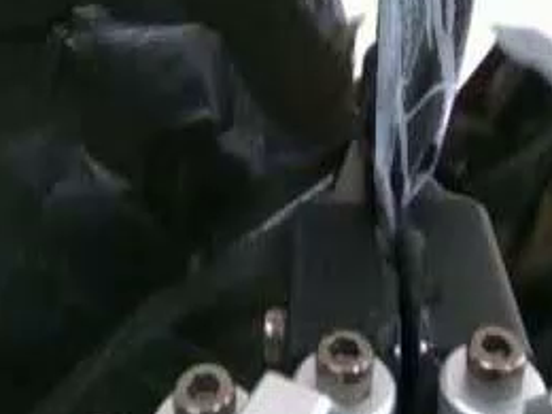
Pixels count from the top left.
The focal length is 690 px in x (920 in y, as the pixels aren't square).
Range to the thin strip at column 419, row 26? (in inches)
About 4.6 inches.
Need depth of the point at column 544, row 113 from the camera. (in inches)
About 9.4 inches.
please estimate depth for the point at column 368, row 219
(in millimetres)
About 119 millimetres.
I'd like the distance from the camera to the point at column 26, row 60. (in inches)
About 13.8 inches.
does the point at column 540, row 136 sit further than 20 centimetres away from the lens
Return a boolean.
True
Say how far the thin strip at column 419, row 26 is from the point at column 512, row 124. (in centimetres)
About 14.6 centimetres.
